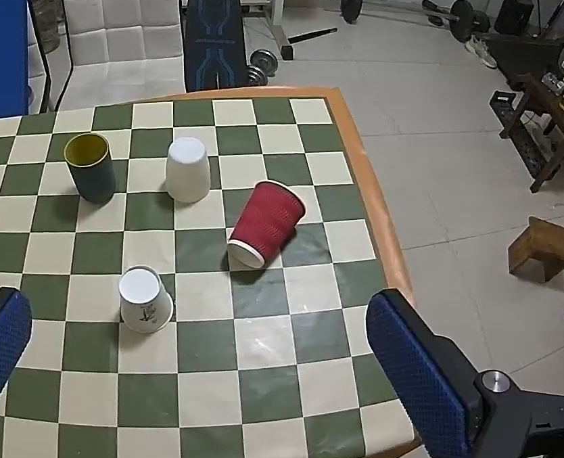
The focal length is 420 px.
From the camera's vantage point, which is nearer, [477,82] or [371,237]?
[371,237]

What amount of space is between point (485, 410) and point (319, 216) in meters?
0.637

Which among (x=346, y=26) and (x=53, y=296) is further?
(x=346, y=26)

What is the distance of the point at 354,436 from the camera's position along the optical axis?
1.729ft

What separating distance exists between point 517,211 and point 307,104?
1.491m

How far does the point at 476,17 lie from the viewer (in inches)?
100.53

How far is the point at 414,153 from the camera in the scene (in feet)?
6.261

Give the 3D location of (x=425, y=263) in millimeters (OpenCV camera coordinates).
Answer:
(571, 147, 1587)

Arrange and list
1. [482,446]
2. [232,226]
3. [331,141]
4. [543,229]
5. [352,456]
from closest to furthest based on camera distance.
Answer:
[482,446], [352,456], [232,226], [331,141], [543,229]

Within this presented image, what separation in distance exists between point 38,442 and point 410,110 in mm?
2131

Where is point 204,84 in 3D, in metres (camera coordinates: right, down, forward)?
(-0.334, -0.641, 1.746)

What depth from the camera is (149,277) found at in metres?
0.515

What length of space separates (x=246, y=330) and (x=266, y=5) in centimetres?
227.7

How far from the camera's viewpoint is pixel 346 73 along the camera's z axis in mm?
2180

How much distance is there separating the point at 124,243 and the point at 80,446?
1.064 ft

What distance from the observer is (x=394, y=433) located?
0.535m

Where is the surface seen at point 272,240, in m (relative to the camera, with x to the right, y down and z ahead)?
(-0.013, 0.017, 0.611)

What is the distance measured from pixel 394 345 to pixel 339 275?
55.4 cm

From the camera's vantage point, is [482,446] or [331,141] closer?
[482,446]

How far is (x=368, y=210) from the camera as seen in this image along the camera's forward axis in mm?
733

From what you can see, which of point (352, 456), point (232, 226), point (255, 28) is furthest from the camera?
point (255, 28)

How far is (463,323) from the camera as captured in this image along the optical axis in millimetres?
1466

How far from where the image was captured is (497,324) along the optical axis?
1482mm
